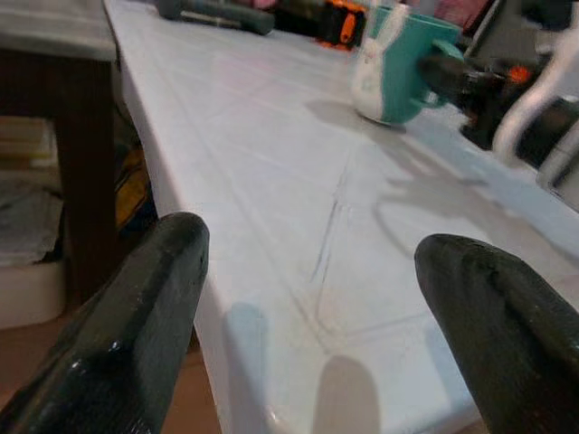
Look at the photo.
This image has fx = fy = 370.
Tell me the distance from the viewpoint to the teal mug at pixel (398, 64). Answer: 12.5 inches
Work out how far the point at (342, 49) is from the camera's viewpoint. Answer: 29.7 inches
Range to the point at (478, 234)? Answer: 9.3 inches
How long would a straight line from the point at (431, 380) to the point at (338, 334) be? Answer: 1.5 inches
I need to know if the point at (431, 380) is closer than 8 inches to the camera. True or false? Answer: true
